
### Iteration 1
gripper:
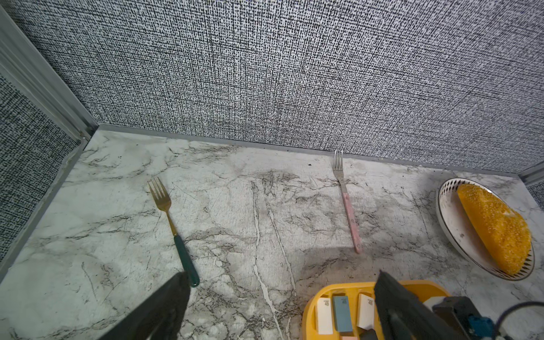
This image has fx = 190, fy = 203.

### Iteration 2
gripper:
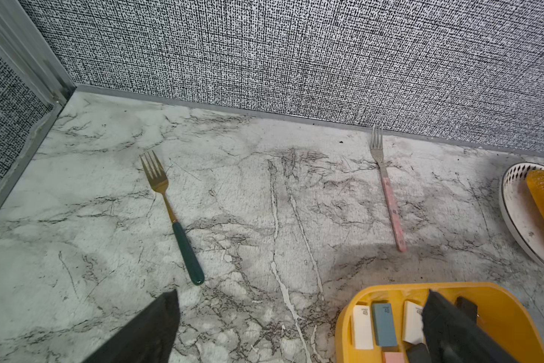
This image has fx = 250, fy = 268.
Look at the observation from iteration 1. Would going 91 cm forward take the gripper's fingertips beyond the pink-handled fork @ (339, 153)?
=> Yes.
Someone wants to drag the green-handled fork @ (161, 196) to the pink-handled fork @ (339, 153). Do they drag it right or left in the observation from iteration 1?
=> Right.
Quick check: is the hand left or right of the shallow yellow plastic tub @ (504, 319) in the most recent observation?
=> Left.
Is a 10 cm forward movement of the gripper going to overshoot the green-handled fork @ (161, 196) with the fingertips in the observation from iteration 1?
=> No.
